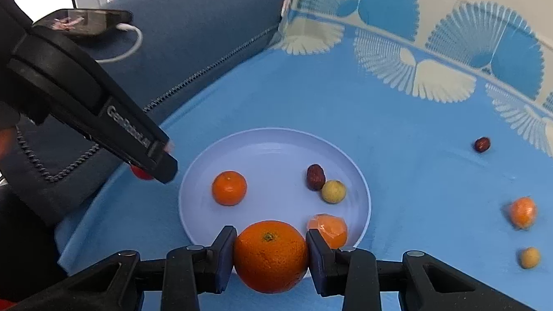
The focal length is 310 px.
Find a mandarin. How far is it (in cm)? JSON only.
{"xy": [229, 188], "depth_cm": 31.0}
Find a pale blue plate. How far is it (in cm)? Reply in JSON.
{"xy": [275, 146], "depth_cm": 37.6}
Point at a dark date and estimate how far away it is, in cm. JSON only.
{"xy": [481, 145], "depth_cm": 38.1}
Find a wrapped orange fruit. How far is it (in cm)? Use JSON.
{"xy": [523, 212], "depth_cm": 28.4}
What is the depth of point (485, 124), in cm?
43.5
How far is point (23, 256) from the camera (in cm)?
23.5
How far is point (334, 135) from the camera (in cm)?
41.4
